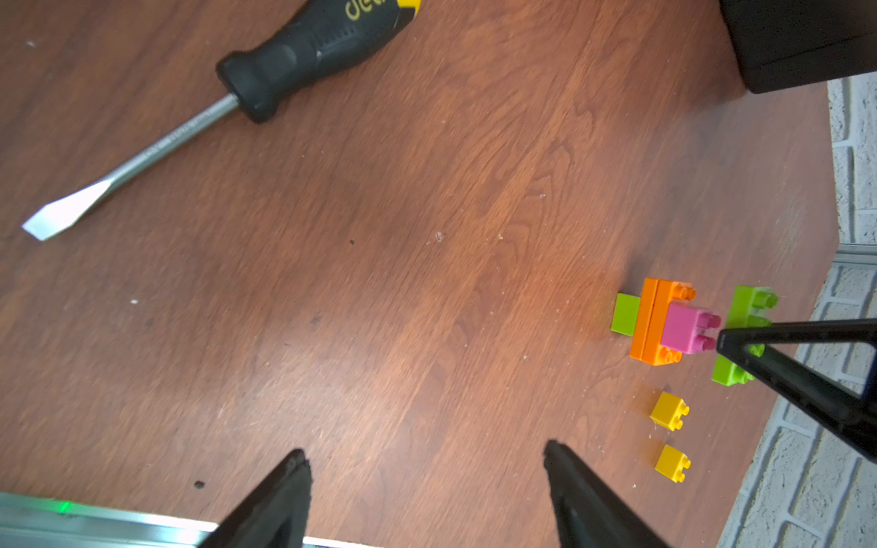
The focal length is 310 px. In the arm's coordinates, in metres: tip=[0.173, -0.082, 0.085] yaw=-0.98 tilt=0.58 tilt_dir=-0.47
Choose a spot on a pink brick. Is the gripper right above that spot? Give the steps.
Pink brick: pixel (689, 320)
Where the gripper would land: (357, 354)
Error right in the image ~ 0.240 m
Error up in the image ~ -0.005 m (measured in the arm's xy plane; from this camera angle, the point appears above the landing spot)
Image right, in the arm's axes = (cos(yaw), sin(yaw)) = (cos(-0.98), sin(-0.98)) = (0.557, -0.830)
Image up, in the arm's axes = (-sin(yaw), cos(yaw)) = (0.830, 0.557)
Move = error right * image right + error up * image up = 0.240 * (0.557, -0.830) + (-0.005) * (0.830, 0.557) = (0.130, -0.202) m
Target = tip + move = (0.173, -0.082) + (0.130, -0.202) = (0.303, -0.284) m
Distance to move = sqrt(0.130**2 + (-0.202)**2) = 0.240 m
Lined up (within 0.02 m)? 0.240 >= 0.02, so no
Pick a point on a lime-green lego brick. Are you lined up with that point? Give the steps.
Lime-green lego brick: pixel (626, 301)
Where the gripper would land: (357, 354)
Error right in the image ~ 0.231 m
Error up in the image ~ -0.001 m
Image right, in the arm's axes = (cos(yaw), sin(yaw)) = (cos(-0.98), sin(-0.98)) = (0.557, -0.830)
Image up, in the arm's axes = (-sin(yaw), cos(yaw)) = (0.830, 0.557)
Move = error right * image right + error up * image up = 0.231 * (0.557, -0.830) + (-0.001) * (0.830, 0.557) = (0.128, -0.192) m
Target = tip + move = (0.173, -0.082) + (0.128, -0.192) = (0.301, -0.274) m
Distance to move = sqrt(0.128**2 + (-0.192)**2) = 0.231 m
Lined up (within 0.02 m)? 0.231 >= 0.02, so no
